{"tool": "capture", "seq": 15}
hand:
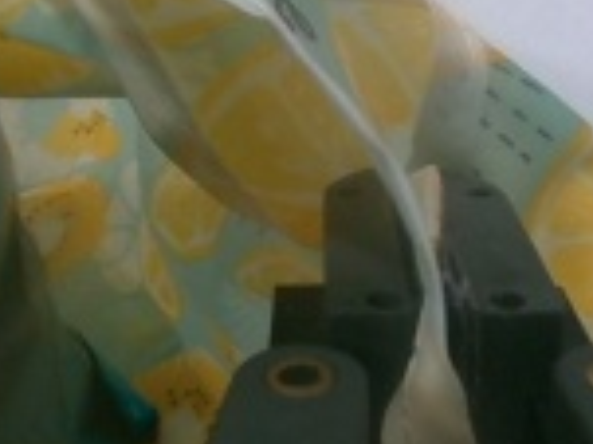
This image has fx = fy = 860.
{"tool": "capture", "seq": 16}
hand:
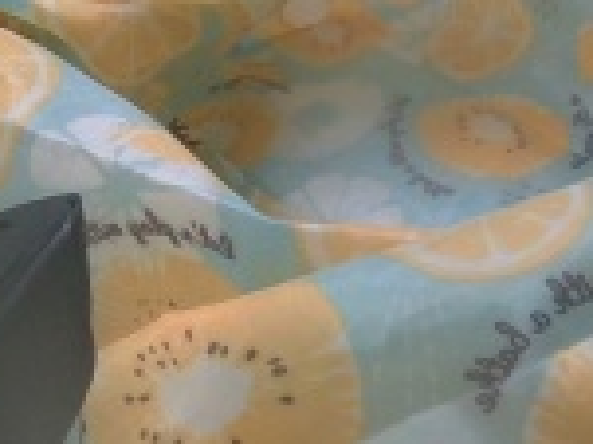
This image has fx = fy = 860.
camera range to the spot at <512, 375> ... 4.4 inches
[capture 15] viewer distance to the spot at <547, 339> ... 3.1 inches
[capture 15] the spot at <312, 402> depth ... 2.7 inches
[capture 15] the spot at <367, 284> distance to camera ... 3.3 inches
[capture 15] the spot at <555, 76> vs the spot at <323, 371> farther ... the spot at <555, 76>
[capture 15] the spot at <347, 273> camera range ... 3.4 inches
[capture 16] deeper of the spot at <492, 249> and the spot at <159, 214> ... the spot at <159, 214>
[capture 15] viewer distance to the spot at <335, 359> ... 2.9 inches
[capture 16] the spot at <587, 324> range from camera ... 4.5 inches
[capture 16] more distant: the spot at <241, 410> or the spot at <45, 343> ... the spot at <241, 410>
